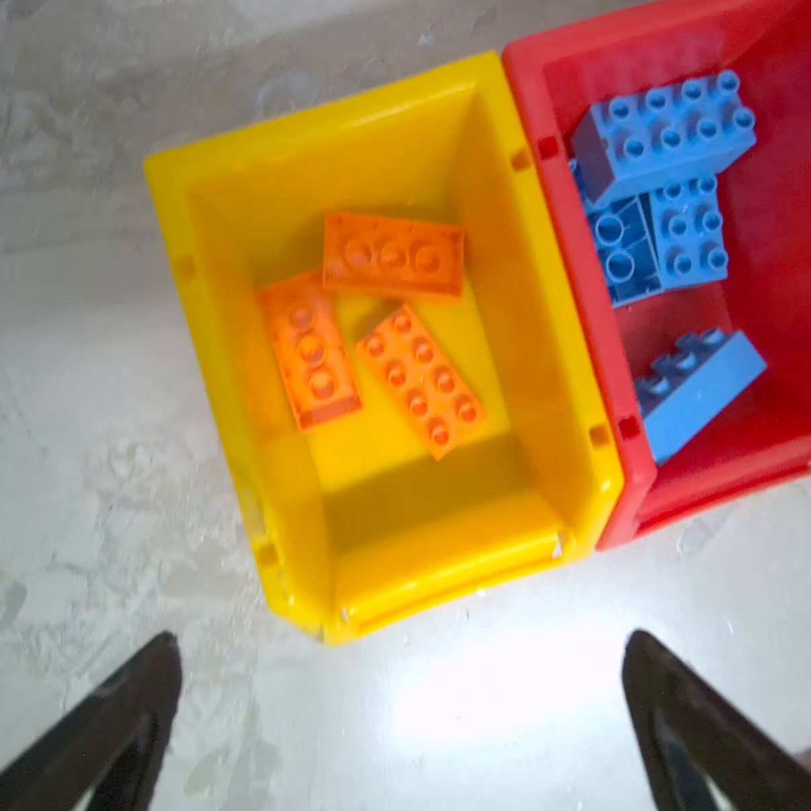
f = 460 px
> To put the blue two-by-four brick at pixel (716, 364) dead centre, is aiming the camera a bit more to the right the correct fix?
yes
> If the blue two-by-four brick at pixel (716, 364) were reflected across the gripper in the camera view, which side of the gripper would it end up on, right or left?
left
